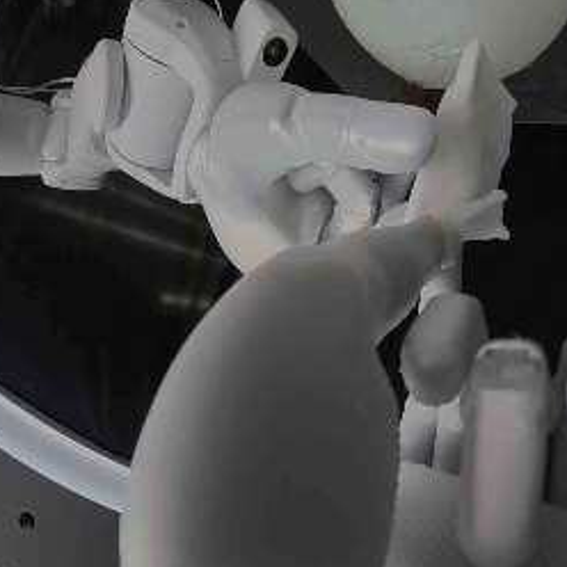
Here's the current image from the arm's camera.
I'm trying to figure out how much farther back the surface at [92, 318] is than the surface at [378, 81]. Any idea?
20.8 inches
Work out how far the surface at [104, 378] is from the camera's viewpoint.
43.1 inches
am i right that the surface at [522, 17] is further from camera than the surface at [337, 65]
no
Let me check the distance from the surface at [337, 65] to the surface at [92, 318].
40.3 inches
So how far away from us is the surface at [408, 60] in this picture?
6.2 inches
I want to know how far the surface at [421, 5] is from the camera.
4.8 inches
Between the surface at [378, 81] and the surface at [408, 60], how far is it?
16.7 inches
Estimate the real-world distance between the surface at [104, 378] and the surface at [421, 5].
50.8 inches
